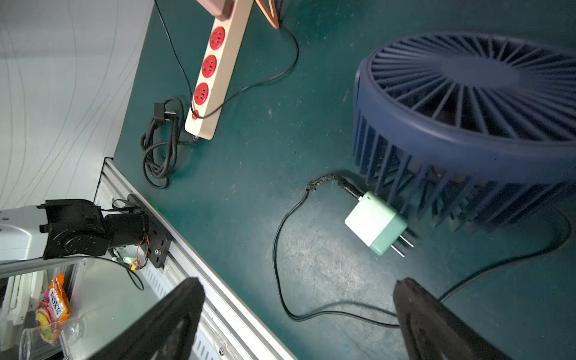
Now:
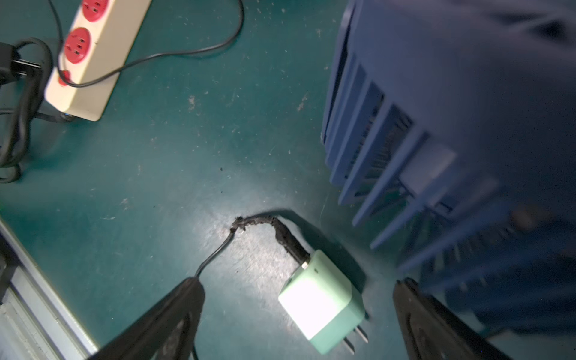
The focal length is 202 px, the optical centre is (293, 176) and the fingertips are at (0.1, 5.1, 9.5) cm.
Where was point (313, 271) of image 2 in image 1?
[367, 200]
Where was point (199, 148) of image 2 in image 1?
[278, 142]
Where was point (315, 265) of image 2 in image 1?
[367, 195]
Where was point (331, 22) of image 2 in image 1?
[359, 36]
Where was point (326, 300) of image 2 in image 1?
[377, 217]
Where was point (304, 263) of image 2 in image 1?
[360, 197]
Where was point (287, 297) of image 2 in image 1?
[350, 219]
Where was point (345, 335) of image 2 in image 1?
[393, 240]
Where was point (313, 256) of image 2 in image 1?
[365, 193]
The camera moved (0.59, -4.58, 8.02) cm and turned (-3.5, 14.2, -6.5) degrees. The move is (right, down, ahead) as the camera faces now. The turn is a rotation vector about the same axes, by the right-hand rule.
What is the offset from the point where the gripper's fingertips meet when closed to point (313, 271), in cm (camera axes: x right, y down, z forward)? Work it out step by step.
Same point in image 1: (367, 200)
Lens distortion: small
Without the rotation = (367, 200) rotated by (3.5, -14.2, 6.5) degrees = (311, 192)
Parallax in y = 192 - 271 = -79 px
Pixels from centre = 192 - 176 = 16 px
Depth = (focal length * move down - pixels from centre * move ahead) / parallax = (202 * (-4.58) - 16 * 8.02) / (-79) = (-925.16 - 128.32) / (-79) = -1053.48 / (-79) = 13.3 cm
Right of the camera ~ 1.3 cm
Down from the camera ~ 5.9 cm
From the fingertips = (right, down, depth) - fingertips = (1.3, 5.9, 13.3) - (0.1, 5.1, 9.5) = (1.2, 0.8, 3.8) cm
If I closed now, would that point be between the fingertips? no
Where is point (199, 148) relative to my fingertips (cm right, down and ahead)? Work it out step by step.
Same point in image 1: (278, 142)
Lens distortion: small
Without the rotation = (278, 142) rotated by (3.5, -14.2, 6.5) degrees = (230, 123)
Parallax in x = 230 - 199 = 31 px
Pixels from centre = 230 - 293 = -63 px
Depth = (focal length * move right - pixels from centre * move ahead) / parallax = (202 * 0.59 - (-63) * 8.02) / 31 = (119.18 - (-505.26)) / 31 = 624.44 / 31 = 20.1 cm
Right of the camera ~ -9.4 cm
Down from the camera ~ -2.5 cm
From the fingertips = (right, down, depth) - fingertips = (-9.4, -2.5, 20.1) - (0.1, 5.1, 9.5) = (-9.5, -7.6, 10.6) cm
If I closed now, would that point be between the fingertips? no
